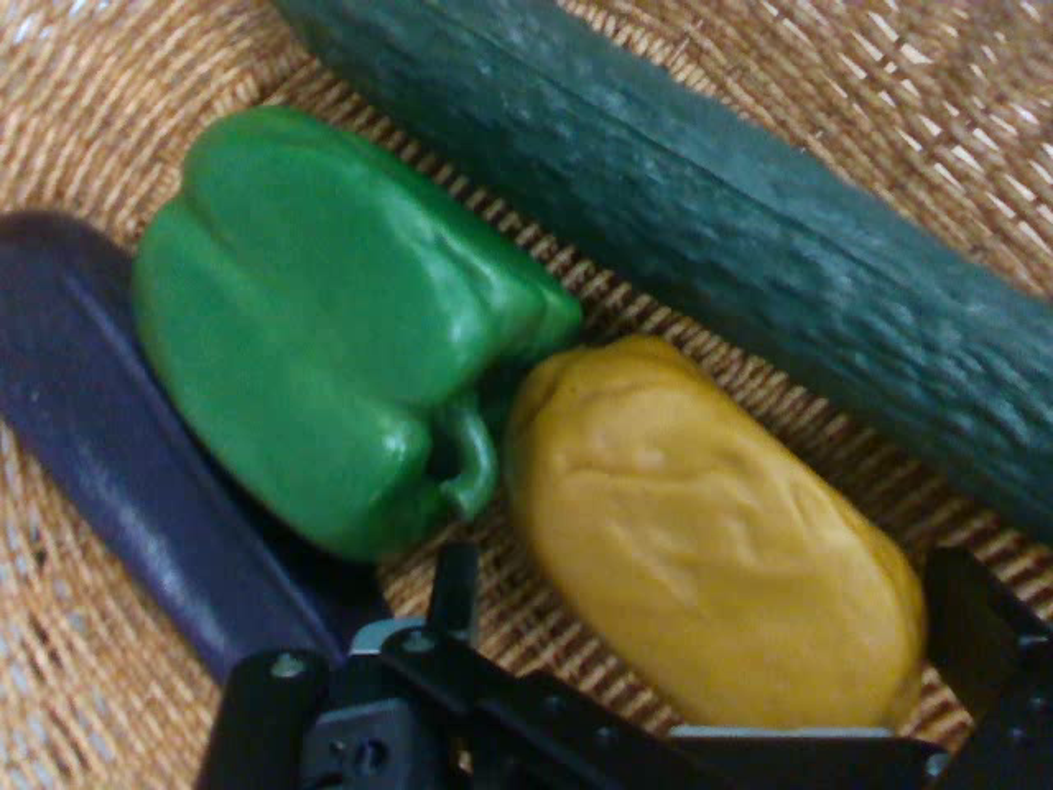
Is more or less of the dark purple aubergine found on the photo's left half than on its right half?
more
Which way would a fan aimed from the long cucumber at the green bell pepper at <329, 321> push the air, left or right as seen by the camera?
left
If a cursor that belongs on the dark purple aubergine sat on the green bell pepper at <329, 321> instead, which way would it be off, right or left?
right
